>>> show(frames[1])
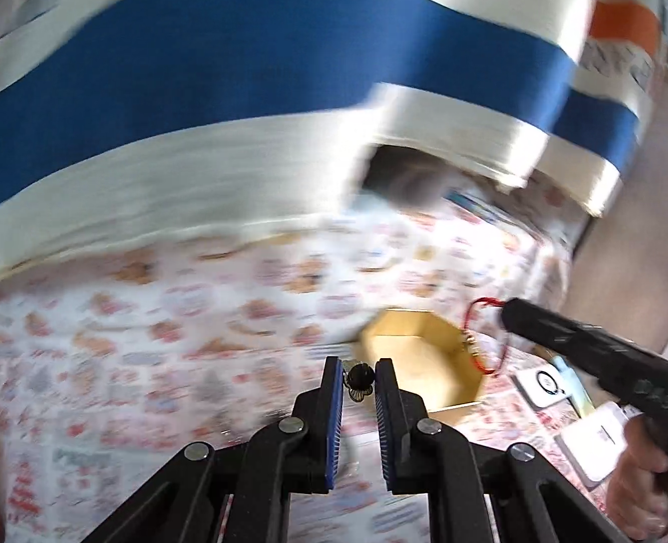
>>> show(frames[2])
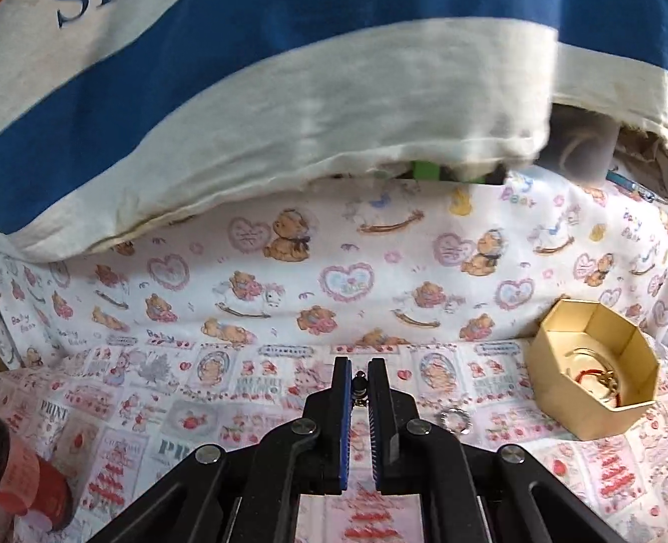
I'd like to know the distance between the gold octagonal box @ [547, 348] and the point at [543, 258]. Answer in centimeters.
6.9 centimeters.
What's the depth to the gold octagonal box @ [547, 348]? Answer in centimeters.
17.8 centimeters.
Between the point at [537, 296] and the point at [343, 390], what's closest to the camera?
The point at [343, 390].
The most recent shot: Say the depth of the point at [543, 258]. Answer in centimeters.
19.5 centimeters.
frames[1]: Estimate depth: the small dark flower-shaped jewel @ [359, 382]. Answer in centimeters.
11.9 centimeters.
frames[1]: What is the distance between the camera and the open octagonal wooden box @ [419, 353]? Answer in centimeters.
31.4 centimeters.
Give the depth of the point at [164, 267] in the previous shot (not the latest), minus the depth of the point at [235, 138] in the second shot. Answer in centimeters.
10.0 centimeters.
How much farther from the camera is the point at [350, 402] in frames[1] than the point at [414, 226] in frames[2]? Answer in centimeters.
6.7 centimeters.
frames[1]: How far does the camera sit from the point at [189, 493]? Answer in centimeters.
5.1 centimeters.
